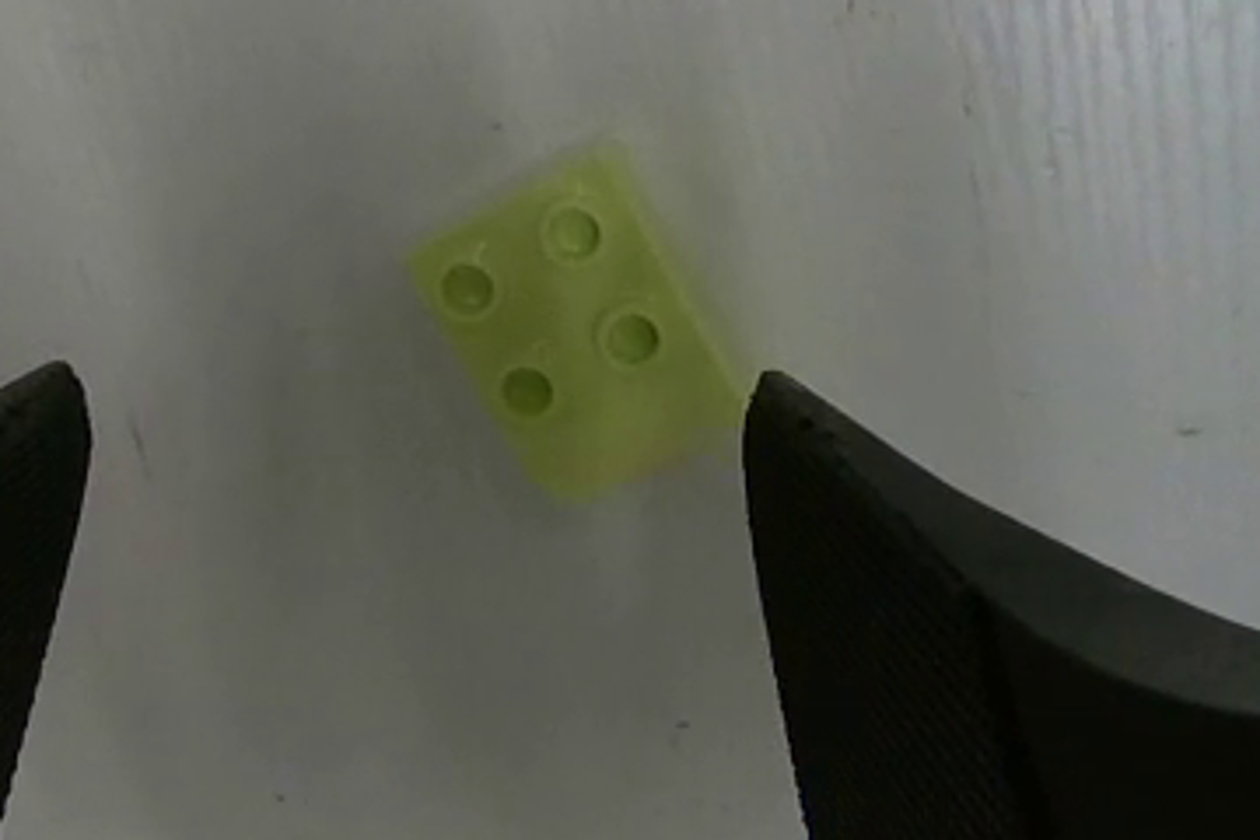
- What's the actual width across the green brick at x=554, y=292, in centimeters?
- 3.1 cm.
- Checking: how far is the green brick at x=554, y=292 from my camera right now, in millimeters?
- 182 mm.
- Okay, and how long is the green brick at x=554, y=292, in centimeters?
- 4.3 cm.
